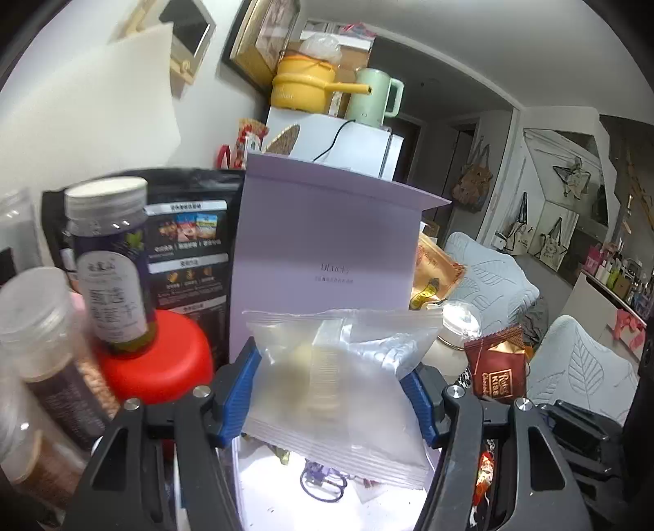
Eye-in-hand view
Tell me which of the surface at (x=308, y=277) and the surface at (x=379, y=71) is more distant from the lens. The surface at (x=379, y=71).
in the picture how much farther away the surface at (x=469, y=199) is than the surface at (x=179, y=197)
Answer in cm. 167.2 cm.
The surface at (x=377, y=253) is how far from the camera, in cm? 29.5 cm.
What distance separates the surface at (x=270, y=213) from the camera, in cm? 25.1 cm.
